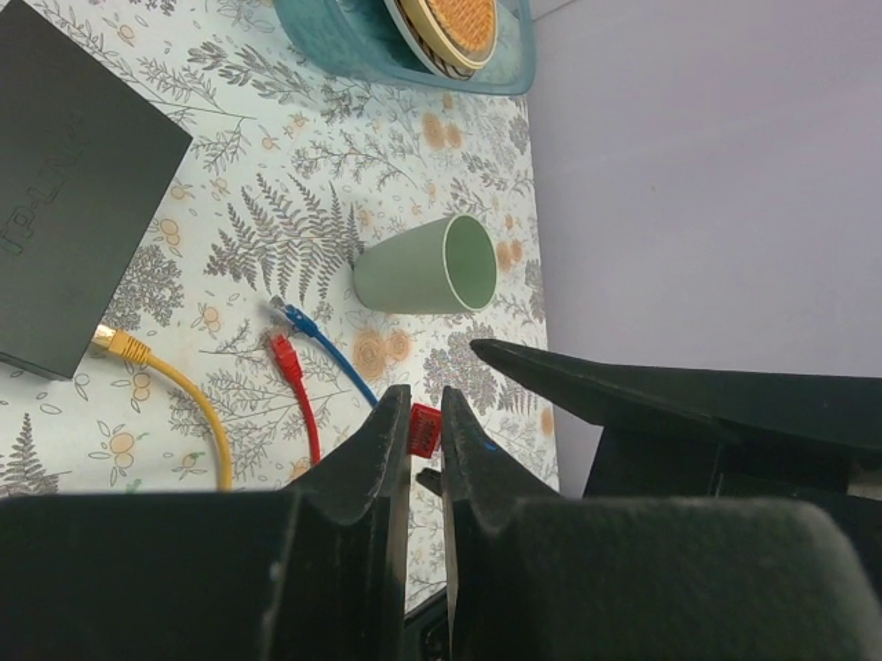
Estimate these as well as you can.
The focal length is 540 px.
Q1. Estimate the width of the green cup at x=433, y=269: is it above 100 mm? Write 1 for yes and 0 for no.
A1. 0

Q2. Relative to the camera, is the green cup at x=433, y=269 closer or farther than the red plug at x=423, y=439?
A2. farther

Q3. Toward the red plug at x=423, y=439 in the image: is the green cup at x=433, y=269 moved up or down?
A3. down

